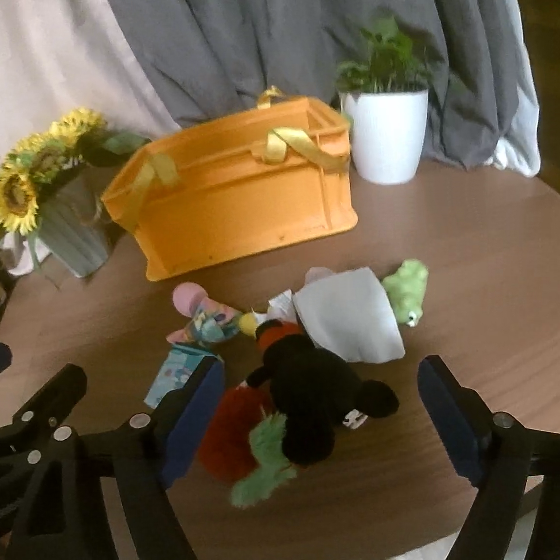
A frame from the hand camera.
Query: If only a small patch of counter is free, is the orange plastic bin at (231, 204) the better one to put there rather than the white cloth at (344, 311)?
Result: no
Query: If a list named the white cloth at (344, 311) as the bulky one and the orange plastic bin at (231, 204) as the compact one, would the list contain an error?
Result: yes
